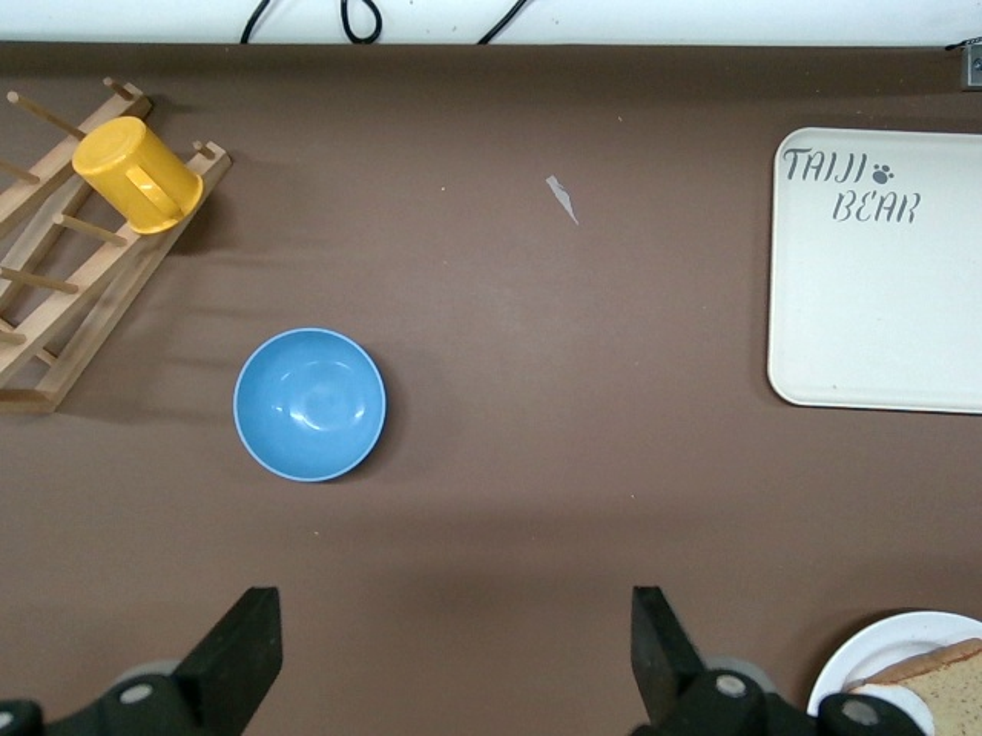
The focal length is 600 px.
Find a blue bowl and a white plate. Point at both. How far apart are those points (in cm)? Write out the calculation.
Blue bowl: pixel (309, 405), depth: about 55.8 cm
White plate: pixel (898, 637), depth: about 52.6 cm
Gap in the image plane: about 57.3 cm
Depth gap = 55.8 - 52.6 = 3.2 cm
Distance = sqrt(gap in the image plane^2 + depth gap^2) = sqrt(57.3^2 + 3.2^2) = 57.4 cm
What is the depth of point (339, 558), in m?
0.563
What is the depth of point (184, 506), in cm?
56.9
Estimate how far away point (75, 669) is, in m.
0.566
